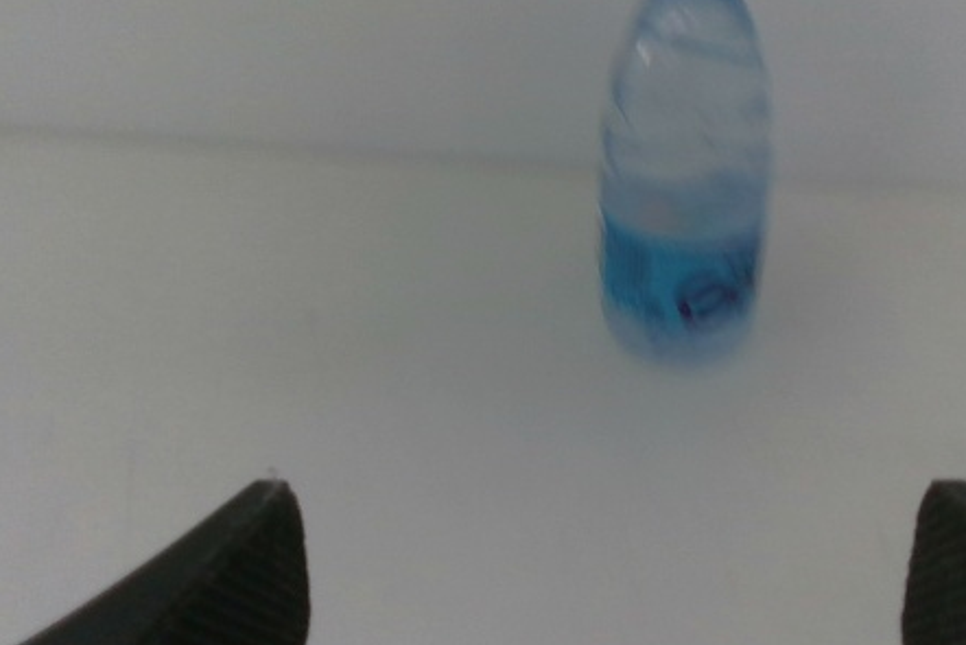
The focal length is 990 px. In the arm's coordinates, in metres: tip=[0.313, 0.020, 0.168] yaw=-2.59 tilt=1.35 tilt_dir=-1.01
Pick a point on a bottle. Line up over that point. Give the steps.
Bottle: at (689, 158)
Going straight down, the gripper lands: below the image
Error right in the image ≈ 0.041 m
Error up in the image ≈ 0.247 m
Image right, in the arm's axes = (cos(yaw), sin(yaw)) = (cos(-2.59), sin(-2.59)) = (-0.852, -0.524)
Image up, in the arm's axes = (-sin(yaw), cos(yaw)) = (0.524, -0.852)
Move = error right * image right + error up * image up = 0.041 * (-0.852, -0.524) + 0.247 * (0.524, -0.852) = (0.094, -0.232) m
New position = tip + move = (0.313, 0.020) + (0.094, -0.232) = (0.407, -0.212) m
Length of the move = sqrt(0.094^2 + (-0.232)^2) = 0.250 m
Lined up to begin with (within 0.02 m)? 0.250 >= 0.02, so no
